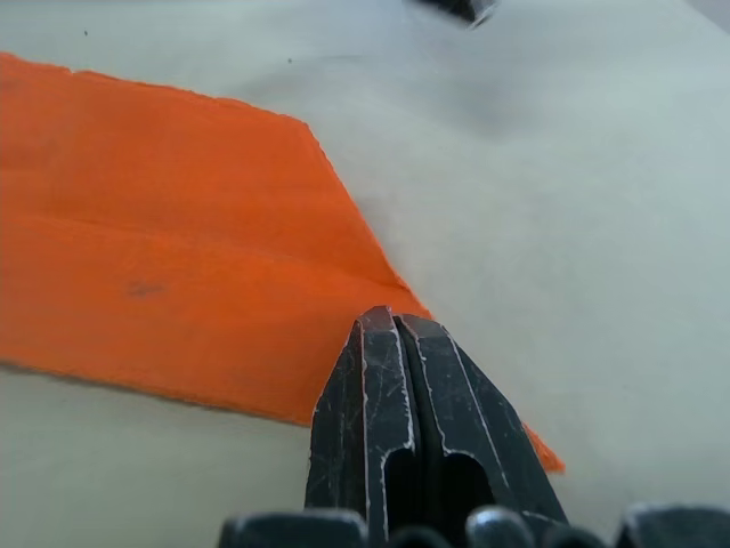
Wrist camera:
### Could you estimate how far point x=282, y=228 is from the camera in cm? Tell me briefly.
Somewhere near 12.0 centimetres.

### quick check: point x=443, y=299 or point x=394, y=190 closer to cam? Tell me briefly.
The closer one is point x=443, y=299.

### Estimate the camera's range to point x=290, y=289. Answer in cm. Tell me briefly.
Depth: 11.1 centimetres.

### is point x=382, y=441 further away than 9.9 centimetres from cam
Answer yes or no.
No

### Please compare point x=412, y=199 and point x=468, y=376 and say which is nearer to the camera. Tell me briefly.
Closer: point x=468, y=376

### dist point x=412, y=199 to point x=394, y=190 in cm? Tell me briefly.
My estimate is 0.6 centimetres.

